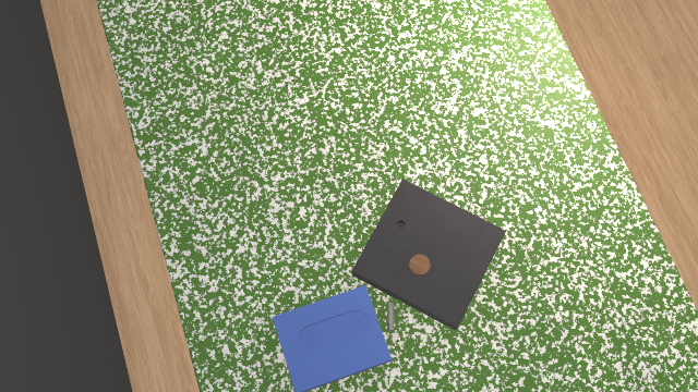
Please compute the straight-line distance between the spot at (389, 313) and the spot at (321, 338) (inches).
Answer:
~3.8 inches
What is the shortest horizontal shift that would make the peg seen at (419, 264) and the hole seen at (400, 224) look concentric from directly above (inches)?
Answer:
~2.4 inches
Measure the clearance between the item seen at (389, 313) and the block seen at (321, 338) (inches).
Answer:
~0.3 inches
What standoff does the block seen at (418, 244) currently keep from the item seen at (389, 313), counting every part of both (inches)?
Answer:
~0.3 inches
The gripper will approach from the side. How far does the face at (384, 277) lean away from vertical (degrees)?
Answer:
~90 deg
